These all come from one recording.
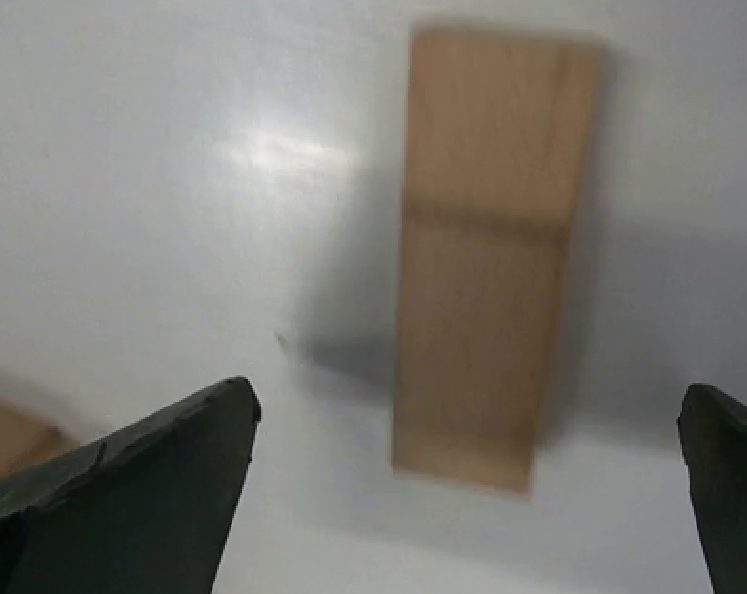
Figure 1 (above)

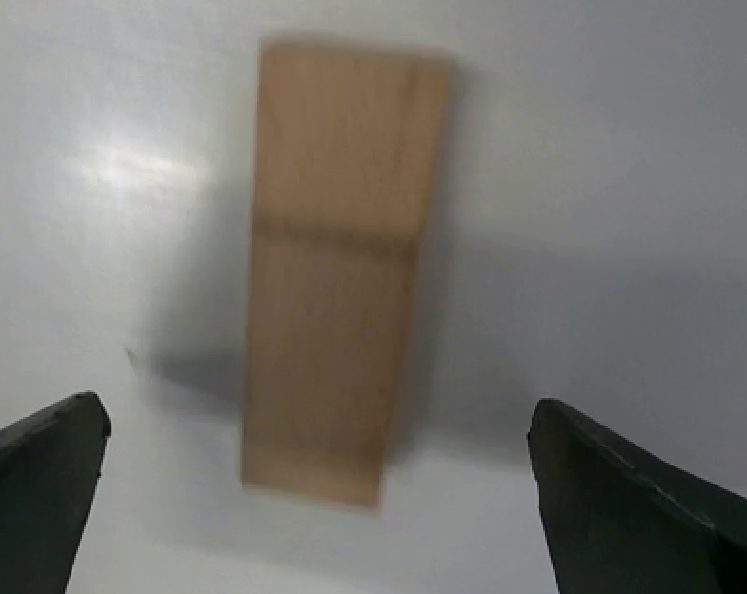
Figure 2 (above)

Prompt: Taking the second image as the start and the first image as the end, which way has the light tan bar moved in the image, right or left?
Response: Right

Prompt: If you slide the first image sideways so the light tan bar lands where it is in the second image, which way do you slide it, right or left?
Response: Left

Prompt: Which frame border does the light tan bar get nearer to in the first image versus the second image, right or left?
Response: Right

